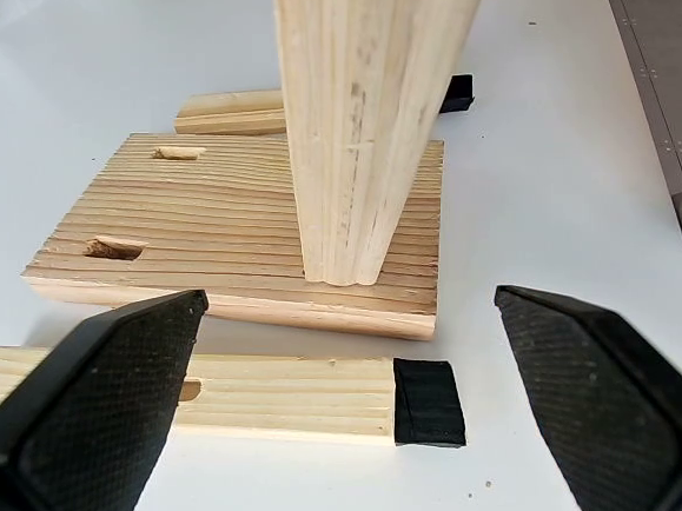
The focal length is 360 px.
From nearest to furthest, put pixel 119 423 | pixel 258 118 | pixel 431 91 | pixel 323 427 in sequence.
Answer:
1. pixel 119 423
2. pixel 431 91
3. pixel 323 427
4. pixel 258 118

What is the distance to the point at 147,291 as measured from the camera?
0.192 metres

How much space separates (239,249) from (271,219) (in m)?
0.026

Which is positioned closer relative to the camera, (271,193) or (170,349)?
(170,349)

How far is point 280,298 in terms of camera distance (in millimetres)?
178

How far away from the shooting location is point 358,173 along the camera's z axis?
4.30 inches

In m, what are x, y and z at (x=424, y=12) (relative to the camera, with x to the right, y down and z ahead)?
(0.017, -0.049, 0.074)

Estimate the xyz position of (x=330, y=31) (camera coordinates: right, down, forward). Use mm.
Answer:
(-2, -47, 78)

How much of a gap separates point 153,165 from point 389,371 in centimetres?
21.7

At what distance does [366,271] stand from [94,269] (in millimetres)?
156

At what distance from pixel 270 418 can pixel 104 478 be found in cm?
9.5

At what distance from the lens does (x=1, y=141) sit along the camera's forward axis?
0.339m

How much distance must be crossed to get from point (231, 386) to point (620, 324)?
14.2 cm

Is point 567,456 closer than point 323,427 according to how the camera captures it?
Yes

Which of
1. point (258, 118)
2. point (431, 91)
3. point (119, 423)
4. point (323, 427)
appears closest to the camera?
point (119, 423)

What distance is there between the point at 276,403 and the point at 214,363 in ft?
0.119

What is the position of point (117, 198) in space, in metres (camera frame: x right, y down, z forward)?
(-0.148, -0.037, 0.238)

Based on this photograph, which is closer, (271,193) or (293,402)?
(293,402)

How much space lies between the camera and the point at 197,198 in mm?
231

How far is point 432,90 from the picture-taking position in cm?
8.8

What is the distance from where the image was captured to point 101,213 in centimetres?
22.9

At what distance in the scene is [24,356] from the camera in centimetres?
17.4

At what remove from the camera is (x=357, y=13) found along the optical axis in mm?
75
